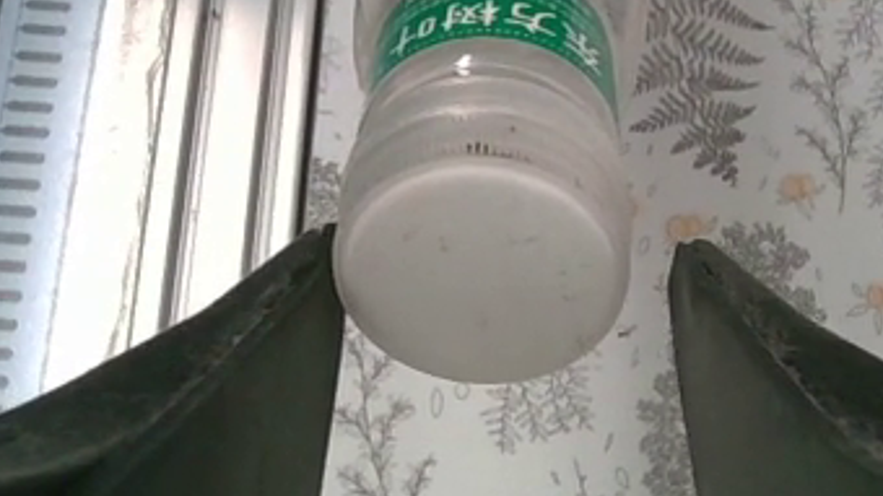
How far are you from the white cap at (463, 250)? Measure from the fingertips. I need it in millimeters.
16 millimeters.
